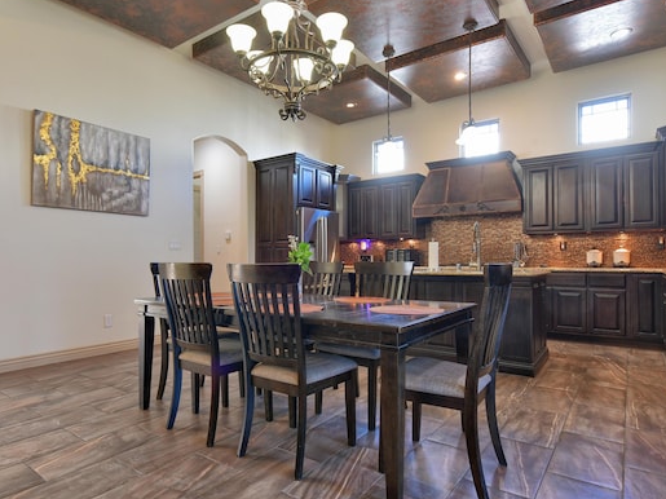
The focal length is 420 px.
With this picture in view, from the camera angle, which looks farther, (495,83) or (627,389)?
(495,83)

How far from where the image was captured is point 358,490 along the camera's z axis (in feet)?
5.66

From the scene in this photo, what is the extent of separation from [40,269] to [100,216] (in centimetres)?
75

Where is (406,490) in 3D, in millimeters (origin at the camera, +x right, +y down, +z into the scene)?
(305, 1009, 1742)

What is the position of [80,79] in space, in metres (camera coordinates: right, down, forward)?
(-2.42, -1.63, 3.90)

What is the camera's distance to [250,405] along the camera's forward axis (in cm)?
201

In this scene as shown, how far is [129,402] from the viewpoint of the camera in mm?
2695

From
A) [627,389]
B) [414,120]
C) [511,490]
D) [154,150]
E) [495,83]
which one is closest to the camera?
[511,490]

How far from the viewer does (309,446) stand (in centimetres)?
213

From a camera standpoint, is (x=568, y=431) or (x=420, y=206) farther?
(x=420, y=206)

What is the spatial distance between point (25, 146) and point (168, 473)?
3.22 metres

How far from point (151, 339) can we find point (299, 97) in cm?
200

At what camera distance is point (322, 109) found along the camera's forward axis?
251 inches

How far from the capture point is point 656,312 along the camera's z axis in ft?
14.8

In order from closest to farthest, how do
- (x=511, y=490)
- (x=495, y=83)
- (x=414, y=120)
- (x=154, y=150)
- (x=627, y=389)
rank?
(x=511, y=490), (x=627, y=389), (x=154, y=150), (x=495, y=83), (x=414, y=120)

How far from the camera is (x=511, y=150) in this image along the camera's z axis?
5.91 m

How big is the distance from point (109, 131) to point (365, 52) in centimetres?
262

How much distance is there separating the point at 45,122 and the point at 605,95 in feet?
20.3

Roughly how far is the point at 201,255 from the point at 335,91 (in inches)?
132

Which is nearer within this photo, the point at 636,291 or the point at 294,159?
the point at 636,291

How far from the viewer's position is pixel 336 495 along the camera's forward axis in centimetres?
168

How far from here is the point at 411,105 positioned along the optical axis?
6714mm

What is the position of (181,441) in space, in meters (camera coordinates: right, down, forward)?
(-0.80, 1.02, 2.14)
